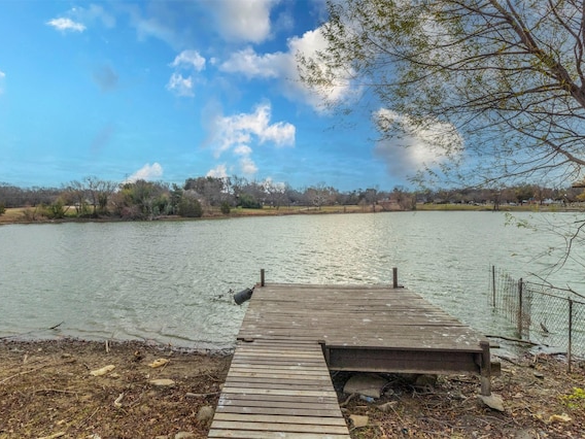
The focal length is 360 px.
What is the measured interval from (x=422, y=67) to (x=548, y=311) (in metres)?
10.4

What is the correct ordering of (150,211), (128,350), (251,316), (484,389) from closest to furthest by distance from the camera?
(484,389) < (251,316) < (128,350) < (150,211)

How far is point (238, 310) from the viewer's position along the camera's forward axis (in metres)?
11.8

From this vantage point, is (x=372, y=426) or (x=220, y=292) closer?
(x=372, y=426)

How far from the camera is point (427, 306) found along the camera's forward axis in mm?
7430

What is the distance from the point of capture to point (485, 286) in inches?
556

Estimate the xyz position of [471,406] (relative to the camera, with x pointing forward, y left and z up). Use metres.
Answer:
(5.40, -2.64, -2.77)

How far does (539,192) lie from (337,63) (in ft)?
10.3

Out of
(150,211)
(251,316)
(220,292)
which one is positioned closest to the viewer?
(251,316)

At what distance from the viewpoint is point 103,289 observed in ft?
48.6

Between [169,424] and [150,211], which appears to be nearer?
[169,424]

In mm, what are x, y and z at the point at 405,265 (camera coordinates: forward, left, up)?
(19034, -5885, -2409)

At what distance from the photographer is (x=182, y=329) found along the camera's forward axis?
10061 millimetres

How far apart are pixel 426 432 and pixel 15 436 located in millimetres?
5227

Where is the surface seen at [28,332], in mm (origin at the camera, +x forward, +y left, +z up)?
(9935, 7406, -3164)

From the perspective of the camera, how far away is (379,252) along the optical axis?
77.2ft

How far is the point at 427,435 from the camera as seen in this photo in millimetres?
4551

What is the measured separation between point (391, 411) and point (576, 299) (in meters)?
10.4

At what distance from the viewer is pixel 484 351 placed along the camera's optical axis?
5.32 meters

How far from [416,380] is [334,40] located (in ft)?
17.6

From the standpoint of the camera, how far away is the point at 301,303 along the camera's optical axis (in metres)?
7.78

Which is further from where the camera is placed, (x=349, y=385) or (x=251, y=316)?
(x=251, y=316)

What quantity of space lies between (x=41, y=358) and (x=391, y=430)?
24.2 ft
